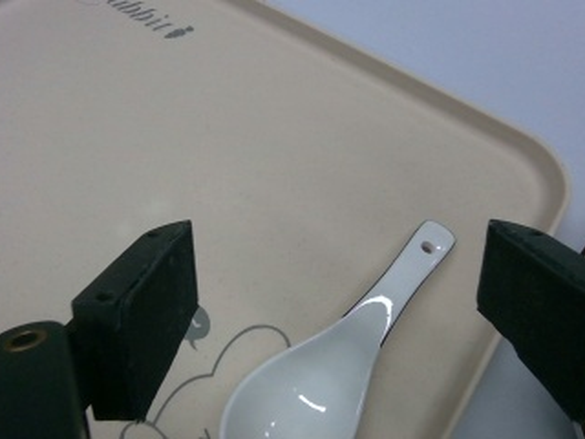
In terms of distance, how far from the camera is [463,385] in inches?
5.82

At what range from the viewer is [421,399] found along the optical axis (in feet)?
0.498

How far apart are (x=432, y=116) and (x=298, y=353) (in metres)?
0.152

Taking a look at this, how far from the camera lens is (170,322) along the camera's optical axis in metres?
0.083

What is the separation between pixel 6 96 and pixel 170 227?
215 millimetres

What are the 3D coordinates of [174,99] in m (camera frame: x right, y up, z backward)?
(-0.069, 0.070, -0.234)

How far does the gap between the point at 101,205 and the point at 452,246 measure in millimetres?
171

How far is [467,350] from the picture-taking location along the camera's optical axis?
159 millimetres

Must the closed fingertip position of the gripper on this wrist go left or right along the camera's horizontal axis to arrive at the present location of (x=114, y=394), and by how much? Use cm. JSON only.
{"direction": "left", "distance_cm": 4.2}

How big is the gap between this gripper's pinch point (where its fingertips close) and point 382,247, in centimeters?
7.9

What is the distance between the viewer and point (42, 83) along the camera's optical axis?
0.796 ft

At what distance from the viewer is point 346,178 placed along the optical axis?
0.204m

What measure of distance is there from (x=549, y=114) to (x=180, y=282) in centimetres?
23.5

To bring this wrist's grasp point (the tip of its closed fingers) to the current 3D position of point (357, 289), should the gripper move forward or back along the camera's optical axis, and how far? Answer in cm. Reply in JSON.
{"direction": "forward", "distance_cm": 6.3}

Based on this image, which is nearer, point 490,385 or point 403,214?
point 490,385

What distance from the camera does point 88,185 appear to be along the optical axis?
0.205 m

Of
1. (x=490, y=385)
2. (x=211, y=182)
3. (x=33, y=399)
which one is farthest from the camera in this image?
(x=211, y=182)

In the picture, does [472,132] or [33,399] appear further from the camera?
[472,132]

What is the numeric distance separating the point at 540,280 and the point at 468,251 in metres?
0.111

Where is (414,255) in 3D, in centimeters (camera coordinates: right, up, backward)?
(5.6, -1.6, -18.1)

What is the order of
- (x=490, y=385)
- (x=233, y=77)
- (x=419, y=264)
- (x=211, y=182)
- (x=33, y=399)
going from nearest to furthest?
(x=33, y=399) < (x=490, y=385) < (x=419, y=264) < (x=211, y=182) < (x=233, y=77)

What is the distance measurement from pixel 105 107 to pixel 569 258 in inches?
9.30

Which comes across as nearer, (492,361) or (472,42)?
(492,361)

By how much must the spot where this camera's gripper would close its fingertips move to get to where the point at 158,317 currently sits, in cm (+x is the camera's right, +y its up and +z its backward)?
(-3.8, -1.2, 3.5)

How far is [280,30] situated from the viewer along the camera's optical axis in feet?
0.855

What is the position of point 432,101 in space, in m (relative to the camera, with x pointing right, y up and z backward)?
(0.081, 0.068, -0.226)

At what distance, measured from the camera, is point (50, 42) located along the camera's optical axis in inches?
10.28
